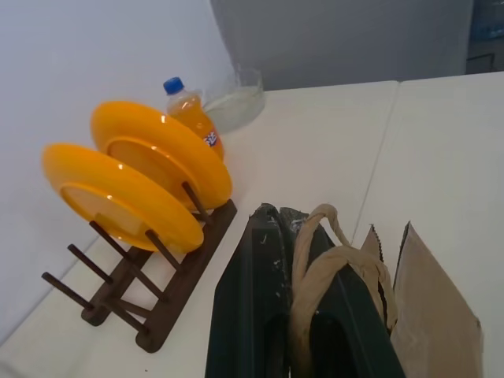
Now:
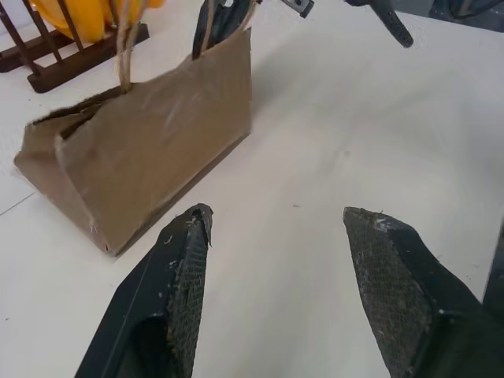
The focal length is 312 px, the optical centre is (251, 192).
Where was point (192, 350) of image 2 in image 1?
on the gripper
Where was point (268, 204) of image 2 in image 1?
out of view
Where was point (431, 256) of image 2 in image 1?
on the gripper
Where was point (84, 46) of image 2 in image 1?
[178, 259]
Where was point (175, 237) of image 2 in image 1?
on the gripper
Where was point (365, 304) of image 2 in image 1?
on the gripper
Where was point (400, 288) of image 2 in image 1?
on the gripper
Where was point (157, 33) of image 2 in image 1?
[244, 201]
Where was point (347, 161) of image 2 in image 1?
out of view
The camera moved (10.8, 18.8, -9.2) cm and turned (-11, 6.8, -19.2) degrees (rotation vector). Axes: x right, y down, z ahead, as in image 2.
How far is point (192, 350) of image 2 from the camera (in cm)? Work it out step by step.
In image 1: it moves with the camera, so can't triangulate
Depth by eye ≈ 7.2 cm
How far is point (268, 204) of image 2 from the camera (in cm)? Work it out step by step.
In image 1: out of view, so can't triangulate
Depth by eye ≈ 29.6 cm
